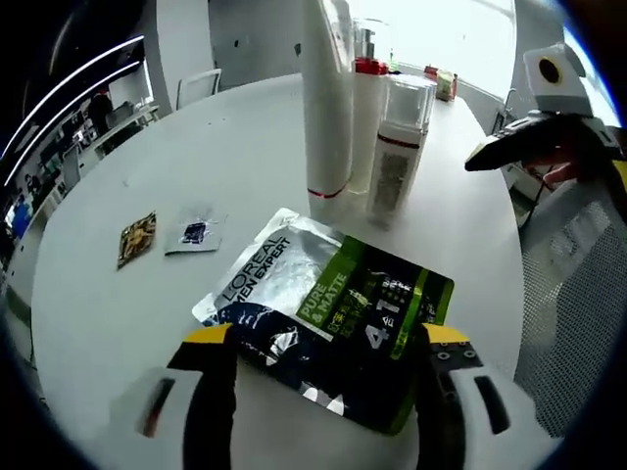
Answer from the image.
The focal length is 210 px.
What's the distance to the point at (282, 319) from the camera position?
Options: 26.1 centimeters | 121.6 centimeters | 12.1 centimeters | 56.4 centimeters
12.1 centimeters
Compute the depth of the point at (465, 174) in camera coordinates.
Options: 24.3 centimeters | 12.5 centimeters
24.3 centimeters
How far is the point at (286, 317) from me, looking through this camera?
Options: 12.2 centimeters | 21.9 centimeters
12.2 centimeters
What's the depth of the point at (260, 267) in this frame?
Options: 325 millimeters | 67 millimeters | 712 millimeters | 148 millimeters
148 millimeters
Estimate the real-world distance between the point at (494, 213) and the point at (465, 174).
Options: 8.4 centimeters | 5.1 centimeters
8.4 centimeters
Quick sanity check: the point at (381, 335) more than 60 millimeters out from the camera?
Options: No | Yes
Yes
